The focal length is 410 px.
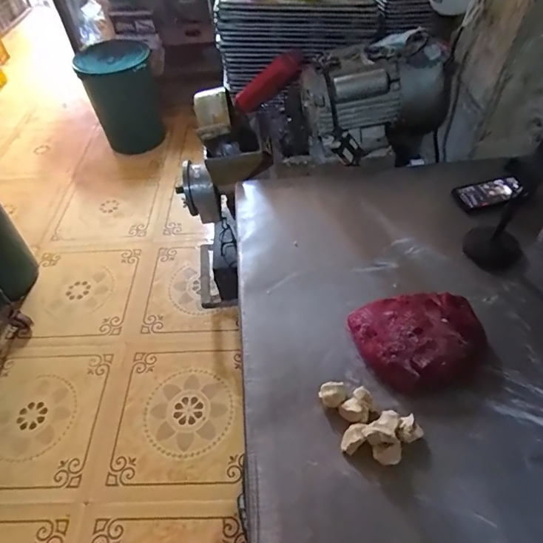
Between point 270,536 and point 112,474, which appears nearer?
point 270,536

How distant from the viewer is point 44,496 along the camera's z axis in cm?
134.3

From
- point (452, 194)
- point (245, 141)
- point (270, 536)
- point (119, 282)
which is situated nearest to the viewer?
point (270, 536)

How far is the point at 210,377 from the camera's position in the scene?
5.219ft

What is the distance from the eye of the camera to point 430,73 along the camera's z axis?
101.4 cm

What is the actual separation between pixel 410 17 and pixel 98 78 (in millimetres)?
1803

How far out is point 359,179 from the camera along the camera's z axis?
44.23 inches

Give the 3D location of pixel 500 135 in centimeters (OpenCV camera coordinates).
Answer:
(63.3, -37.5, 113.5)

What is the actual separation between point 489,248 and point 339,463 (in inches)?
21.48

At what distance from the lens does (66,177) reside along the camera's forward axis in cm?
243.7

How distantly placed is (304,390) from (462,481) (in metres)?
0.269

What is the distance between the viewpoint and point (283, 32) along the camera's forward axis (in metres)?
1.166

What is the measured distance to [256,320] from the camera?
0.806 meters

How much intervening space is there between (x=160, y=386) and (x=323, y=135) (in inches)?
42.96

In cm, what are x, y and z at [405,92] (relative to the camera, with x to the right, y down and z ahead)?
(34.4, -46.2, 105.7)

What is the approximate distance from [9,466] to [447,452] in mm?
1447

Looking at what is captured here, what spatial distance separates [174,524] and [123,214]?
1497 millimetres

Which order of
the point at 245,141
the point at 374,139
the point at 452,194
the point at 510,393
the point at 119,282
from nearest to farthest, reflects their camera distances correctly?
the point at 510,393
the point at 452,194
the point at 374,139
the point at 245,141
the point at 119,282

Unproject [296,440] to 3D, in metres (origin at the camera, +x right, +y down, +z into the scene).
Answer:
(0.040, 0.270, 0.656)

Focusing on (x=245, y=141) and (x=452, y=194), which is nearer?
(x=452, y=194)

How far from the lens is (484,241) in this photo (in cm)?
87.1

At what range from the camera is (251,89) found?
1192 mm

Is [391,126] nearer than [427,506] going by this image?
No
